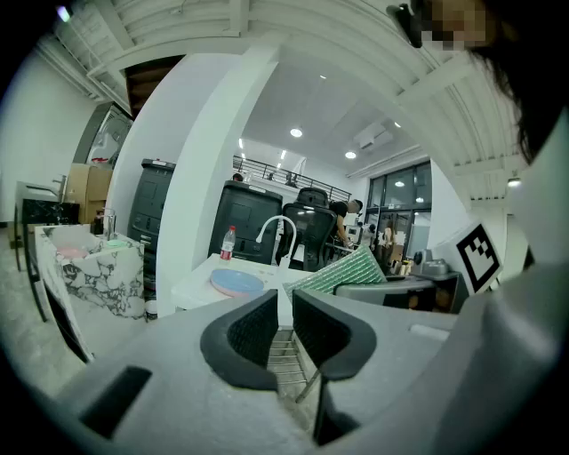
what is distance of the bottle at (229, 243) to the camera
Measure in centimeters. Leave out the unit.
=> 71.5
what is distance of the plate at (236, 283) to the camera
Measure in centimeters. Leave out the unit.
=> 60.5
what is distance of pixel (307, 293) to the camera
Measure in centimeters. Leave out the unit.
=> 9.6
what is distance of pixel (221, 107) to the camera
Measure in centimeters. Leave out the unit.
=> 56.7
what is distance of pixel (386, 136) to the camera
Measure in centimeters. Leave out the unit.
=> 398.8
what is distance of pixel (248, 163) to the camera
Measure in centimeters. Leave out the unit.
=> 612.6
